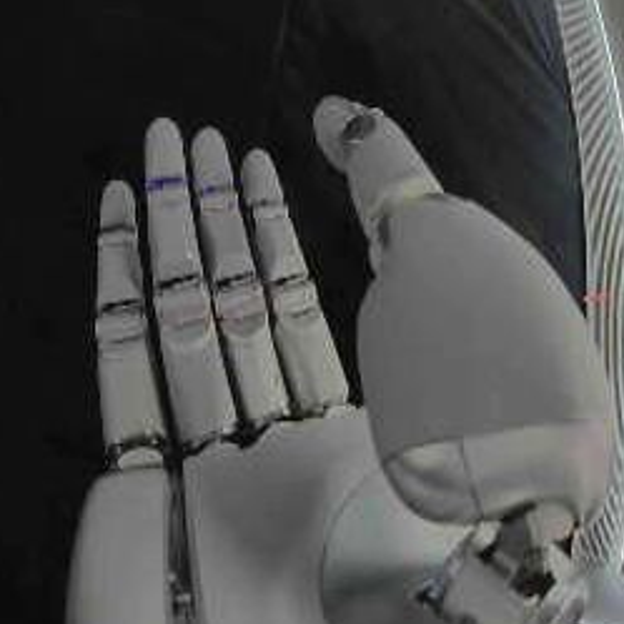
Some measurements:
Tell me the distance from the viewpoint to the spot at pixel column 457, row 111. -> That's 79.7 cm.
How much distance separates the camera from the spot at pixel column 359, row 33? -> The spot at pixel column 359, row 33 sits about 64.3 cm away.
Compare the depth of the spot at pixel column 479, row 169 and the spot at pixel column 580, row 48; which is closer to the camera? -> The spot at pixel column 479, row 169 is in front.
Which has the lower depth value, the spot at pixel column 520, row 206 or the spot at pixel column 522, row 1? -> The spot at pixel column 520, row 206 is closest.
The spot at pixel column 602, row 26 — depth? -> 103.5 cm.
